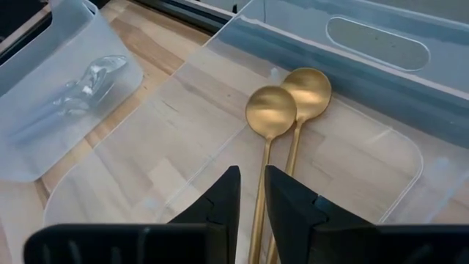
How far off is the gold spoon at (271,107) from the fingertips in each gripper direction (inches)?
Right 0.7in, up 0.5in, forward 3.0in
